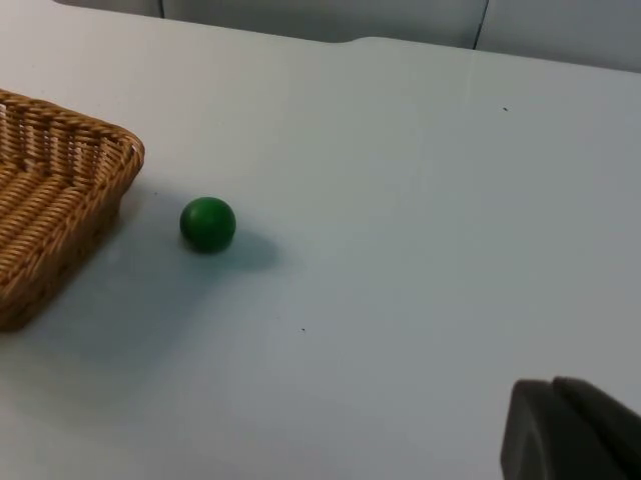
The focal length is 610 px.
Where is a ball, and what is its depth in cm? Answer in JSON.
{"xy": [207, 224], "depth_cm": 47.9}
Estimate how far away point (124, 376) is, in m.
0.425
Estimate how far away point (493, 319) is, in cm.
47.8
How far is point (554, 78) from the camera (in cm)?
71.3
